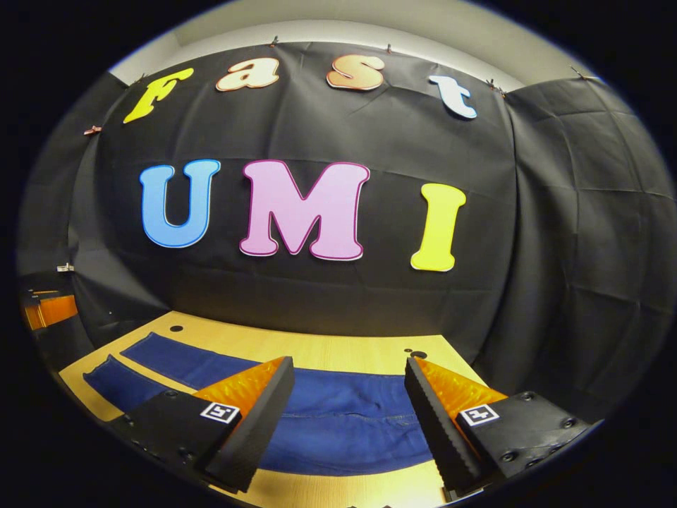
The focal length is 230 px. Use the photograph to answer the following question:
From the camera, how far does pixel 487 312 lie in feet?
2.40

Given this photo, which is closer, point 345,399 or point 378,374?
point 345,399

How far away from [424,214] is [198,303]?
77.6cm

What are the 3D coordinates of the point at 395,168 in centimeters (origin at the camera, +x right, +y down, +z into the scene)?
(15.7, -27.0, 57.1)

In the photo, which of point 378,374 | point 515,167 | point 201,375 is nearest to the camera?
point 201,375

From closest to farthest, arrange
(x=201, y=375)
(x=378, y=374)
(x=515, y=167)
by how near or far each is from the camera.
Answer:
(x=201, y=375) → (x=378, y=374) → (x=515, y=167)

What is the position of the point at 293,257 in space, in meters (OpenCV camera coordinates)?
(-0.122, 0.012, 0.606)

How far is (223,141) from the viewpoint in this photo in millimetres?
520

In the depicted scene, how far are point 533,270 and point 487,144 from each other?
55.3 cm

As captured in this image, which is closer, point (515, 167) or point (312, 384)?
point (312, 384)

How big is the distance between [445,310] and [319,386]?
51.4cm

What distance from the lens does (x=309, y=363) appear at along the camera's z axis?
52.6cm

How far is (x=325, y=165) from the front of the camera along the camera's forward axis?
552 millimetres

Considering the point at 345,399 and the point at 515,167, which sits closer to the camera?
the point at 345,399

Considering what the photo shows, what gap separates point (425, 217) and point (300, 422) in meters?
0.65

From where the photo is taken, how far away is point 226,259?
59.7 centimetres

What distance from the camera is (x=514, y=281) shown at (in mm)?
681

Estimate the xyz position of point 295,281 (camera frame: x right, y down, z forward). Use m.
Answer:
(-0.121, 0.089, 0.624)

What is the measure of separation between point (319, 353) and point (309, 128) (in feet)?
2.32

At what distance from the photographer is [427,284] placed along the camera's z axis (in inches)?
26.11

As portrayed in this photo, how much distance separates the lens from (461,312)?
2.337ft

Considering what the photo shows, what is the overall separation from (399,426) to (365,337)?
1.345 ft

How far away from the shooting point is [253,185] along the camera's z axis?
1.791ft
